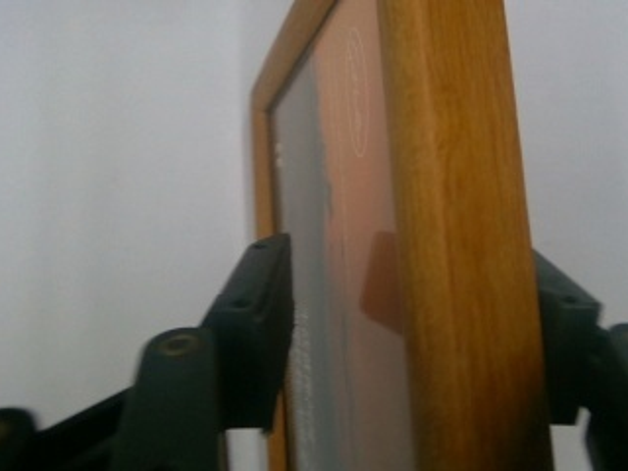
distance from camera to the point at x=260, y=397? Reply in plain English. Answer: About 75 millimetres.
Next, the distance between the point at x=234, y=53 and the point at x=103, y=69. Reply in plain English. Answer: Roughly 60 millimetres.
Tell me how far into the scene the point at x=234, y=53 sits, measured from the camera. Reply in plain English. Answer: About 193 millimetres.
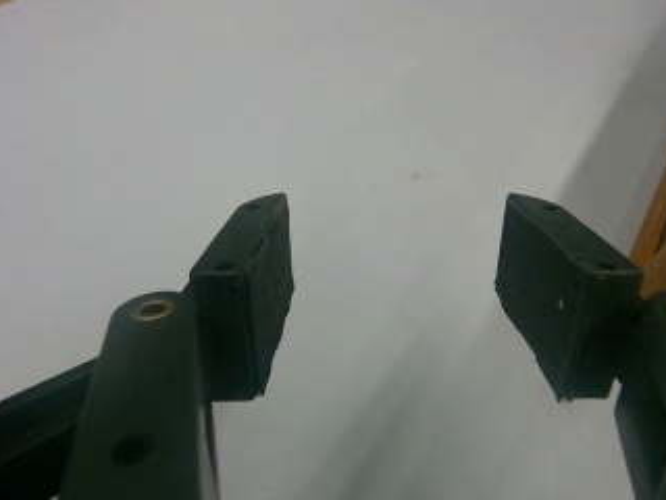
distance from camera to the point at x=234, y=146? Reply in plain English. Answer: About 219 millimetres.
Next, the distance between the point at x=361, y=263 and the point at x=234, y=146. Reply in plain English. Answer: Roughly 91 millimetres.
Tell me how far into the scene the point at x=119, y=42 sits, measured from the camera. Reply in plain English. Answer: About 284 millimetres.
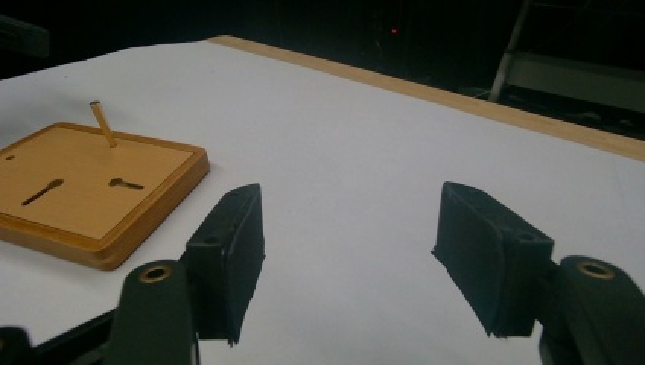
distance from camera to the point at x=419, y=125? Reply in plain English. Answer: About 367 millimetres.
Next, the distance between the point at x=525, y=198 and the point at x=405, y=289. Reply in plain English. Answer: Roughly 147 millimetres.
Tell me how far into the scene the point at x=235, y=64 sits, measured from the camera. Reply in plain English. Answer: About 502 millimetres.
